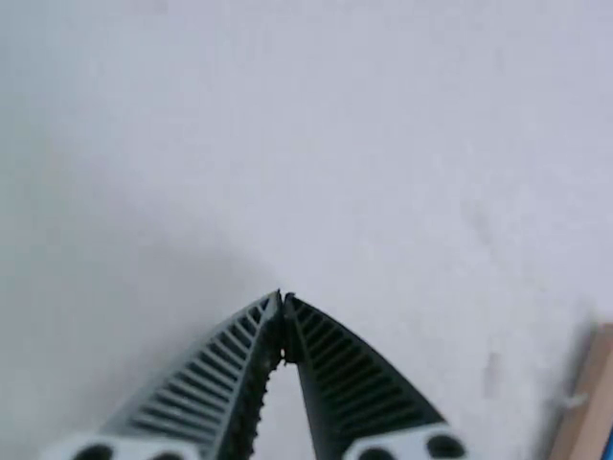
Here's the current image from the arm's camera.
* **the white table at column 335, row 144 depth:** 154 mm
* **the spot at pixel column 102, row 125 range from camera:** 145 mm
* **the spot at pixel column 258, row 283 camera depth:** 148 mm
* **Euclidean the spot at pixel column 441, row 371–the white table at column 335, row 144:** 88 mm
